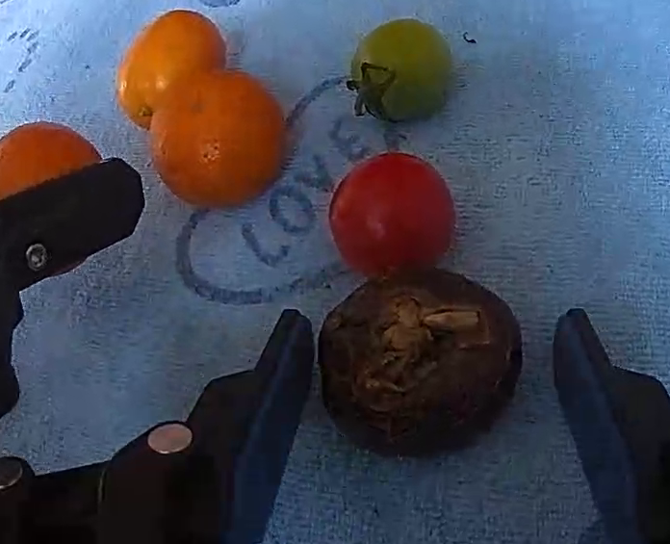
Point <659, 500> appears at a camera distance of 6.7 centimetres.
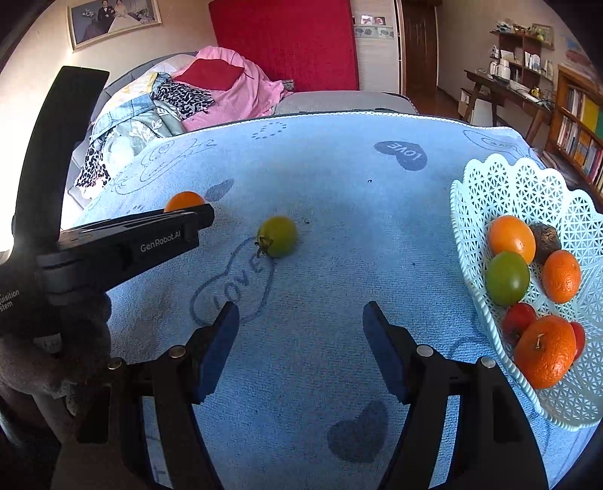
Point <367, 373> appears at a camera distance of 10.9 centimetres.
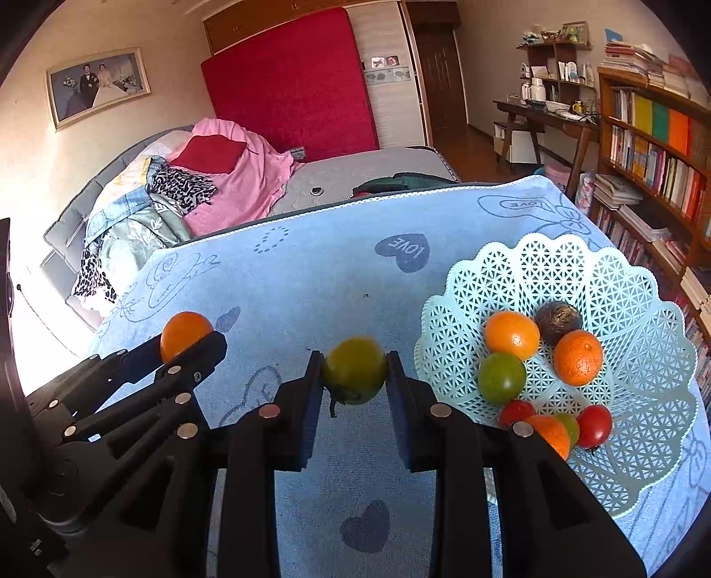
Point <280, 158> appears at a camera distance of 183.1 centimetres.
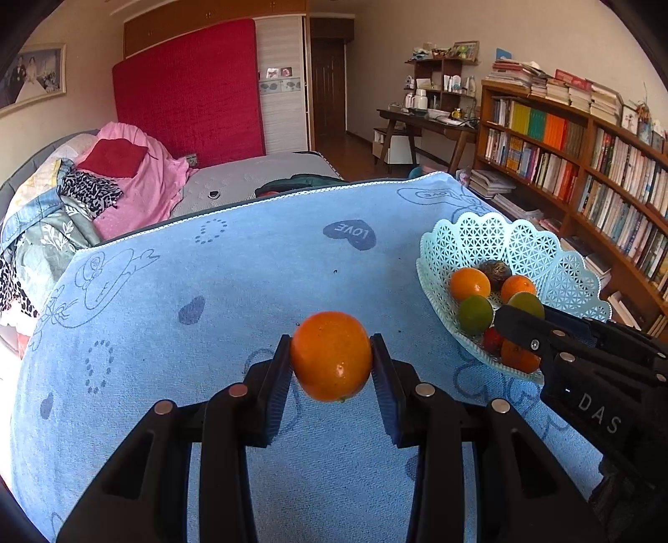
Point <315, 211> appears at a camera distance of 39.0 centimetres.
